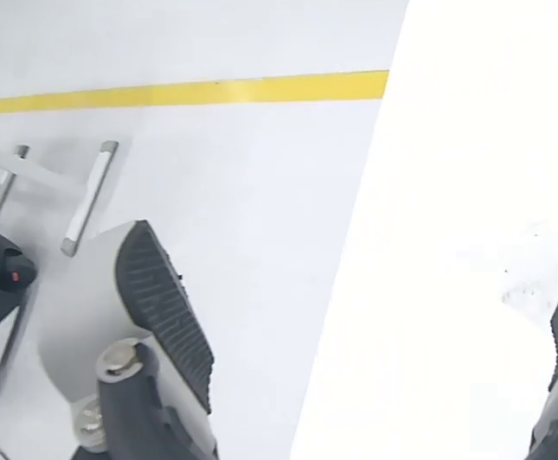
Find the distance between the spot at pixel (118, 280) and the spot at pixel (525, 384). (Unit: meters) Tell me briefly.
Answer: About 0.312 metres, straight-line.
Relative to the camera, is the spot at pixel (251, 109) nearer than the spot at pixel (118, 280)?
Answer: nope
How far away does the spot at pixel (168, 431) sit from the point where this was shot in meters? Tell me briefly.
Answer: Somewhere near 0.072 metres.
At what distance from the camera does the spot at pixel (525, 384) appear in meters? Answer in a sentence.
Answer: The camera is 0.284 metres from the spot at pixel (525, 384).
